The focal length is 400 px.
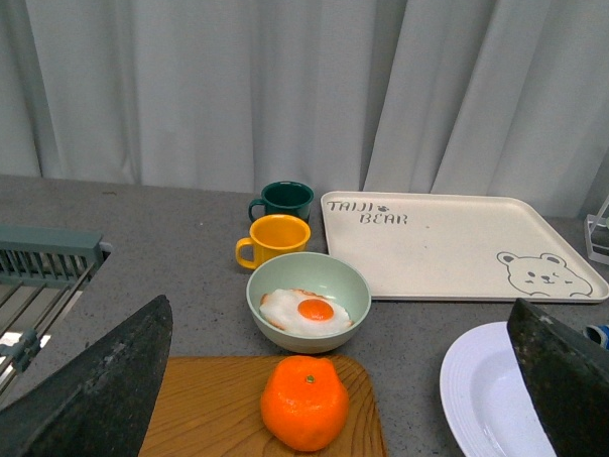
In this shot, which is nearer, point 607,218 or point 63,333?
point 63,333

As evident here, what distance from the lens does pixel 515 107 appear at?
0.631 m

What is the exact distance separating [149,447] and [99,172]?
1.778ft

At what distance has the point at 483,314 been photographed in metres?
0.503

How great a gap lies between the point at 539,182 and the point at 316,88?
41.9cm

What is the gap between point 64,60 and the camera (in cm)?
60.4

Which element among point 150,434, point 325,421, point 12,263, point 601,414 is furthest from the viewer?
point 12,263

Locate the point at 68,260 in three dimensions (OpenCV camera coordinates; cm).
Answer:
(-34.7, 4.7, 58.1)

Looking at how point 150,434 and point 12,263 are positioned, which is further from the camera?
point 12,263

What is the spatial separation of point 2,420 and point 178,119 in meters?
0.648

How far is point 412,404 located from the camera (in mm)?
387

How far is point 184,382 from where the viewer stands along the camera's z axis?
372mm

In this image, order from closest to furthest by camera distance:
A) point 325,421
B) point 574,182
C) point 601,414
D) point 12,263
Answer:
point 601,414 → point 325,421 → point 12,263 → point 574,182

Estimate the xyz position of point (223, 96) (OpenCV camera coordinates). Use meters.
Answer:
(-0.127, -0.206, 0.630)

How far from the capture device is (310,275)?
1.595 feet

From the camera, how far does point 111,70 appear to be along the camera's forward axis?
0.627 m

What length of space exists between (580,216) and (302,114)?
0.534 metres

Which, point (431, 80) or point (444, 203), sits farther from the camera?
point (444, 203)

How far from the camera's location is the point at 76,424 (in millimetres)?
62

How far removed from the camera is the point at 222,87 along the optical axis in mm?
622

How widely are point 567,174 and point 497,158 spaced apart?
0.403 feet

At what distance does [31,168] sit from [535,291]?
85.3 centimetres

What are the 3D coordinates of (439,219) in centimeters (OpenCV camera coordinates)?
(22.7, -1.5, 68.1)
